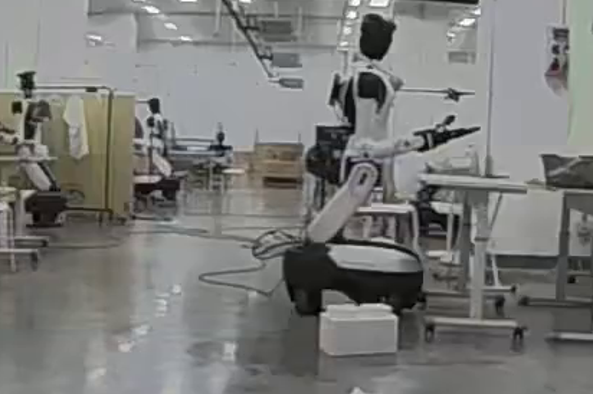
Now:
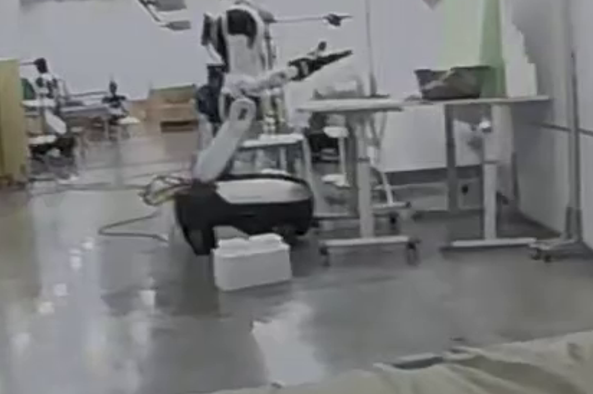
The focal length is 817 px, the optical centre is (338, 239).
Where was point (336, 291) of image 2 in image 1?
[438, 369]
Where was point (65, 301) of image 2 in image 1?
[145, 342]
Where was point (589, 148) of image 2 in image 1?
out of view
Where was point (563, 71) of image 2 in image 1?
out of view
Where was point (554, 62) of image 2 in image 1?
out of view
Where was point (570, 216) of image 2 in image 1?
out of view
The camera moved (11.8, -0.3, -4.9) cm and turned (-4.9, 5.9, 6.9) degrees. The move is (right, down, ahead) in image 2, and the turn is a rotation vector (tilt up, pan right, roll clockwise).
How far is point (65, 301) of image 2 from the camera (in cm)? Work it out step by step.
Match in image 1: (145, 342)
Lens distortion: too large to triangulate
Depth by eye ≈ 348.9 cm
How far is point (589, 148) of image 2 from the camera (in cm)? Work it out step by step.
Match in image 1: out of view, so can't triangulate
Depth by eye ≈ 324.7 cm
